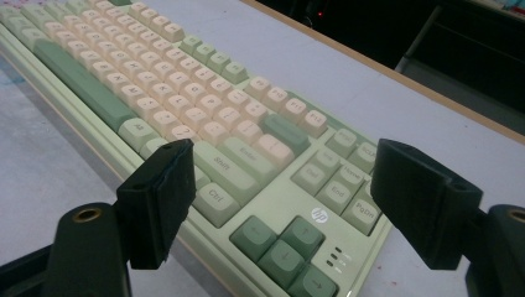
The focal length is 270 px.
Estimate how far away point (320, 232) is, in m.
0.148
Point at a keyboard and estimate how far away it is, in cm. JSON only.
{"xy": [285, 228], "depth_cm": 15.0}
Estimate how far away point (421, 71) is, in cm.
146.3
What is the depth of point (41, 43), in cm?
21.2
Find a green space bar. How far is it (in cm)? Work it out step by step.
Pixel: (112, 110)
Endpoints: (73, 92), (90, 74)
Span in pixels = sqrt((90 - 73)^2 + (92 - 74)^2) = 25 px
Real span: about 1.7 cm
Distance from the camera = focal length * real span / span in pixels = 270 * 1.7 / 25 = 18.4 cm
